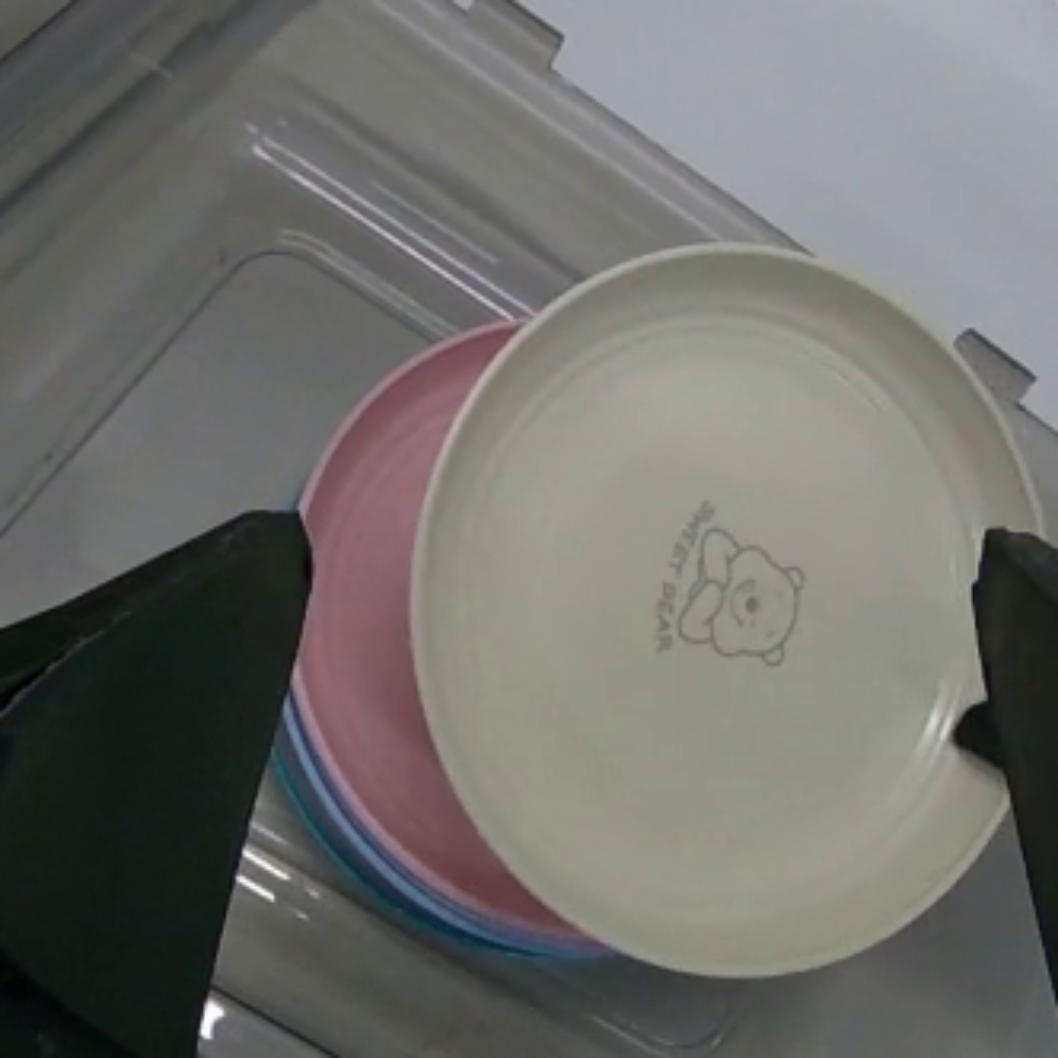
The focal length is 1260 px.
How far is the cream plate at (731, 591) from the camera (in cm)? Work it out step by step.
Real span ≈ 19.3 cm
Opposite edges: (676, 967), (763, 249)
Apparent span = √((763 − 676)² + (967 − 249)²) = 723 px
Distance = focal length × real span / apparent span = 1260 × 19.3 / 723 = 33.6 cm
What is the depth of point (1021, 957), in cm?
47.5
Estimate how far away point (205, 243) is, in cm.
45.3
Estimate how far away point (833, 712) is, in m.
0.365
